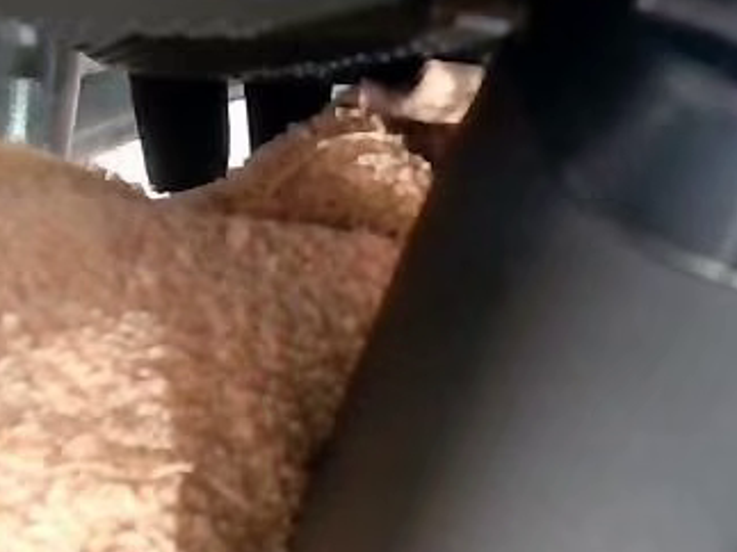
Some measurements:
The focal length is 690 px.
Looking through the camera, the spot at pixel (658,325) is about 5 centimeters away.
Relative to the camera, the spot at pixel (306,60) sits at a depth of 7 centimeters.
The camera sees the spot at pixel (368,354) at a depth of 6 centimeters.
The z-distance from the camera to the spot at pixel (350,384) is 7 centimeters.
